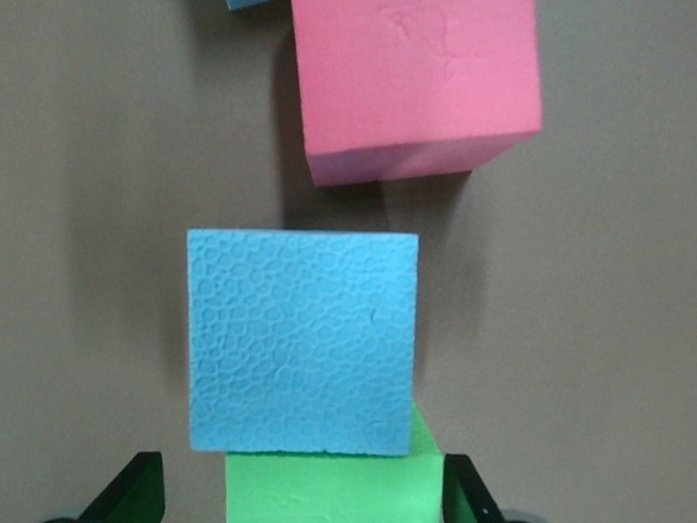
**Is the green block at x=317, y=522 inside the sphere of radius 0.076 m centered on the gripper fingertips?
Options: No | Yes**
Yes

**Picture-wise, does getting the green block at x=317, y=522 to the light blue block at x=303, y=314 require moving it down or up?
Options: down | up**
up

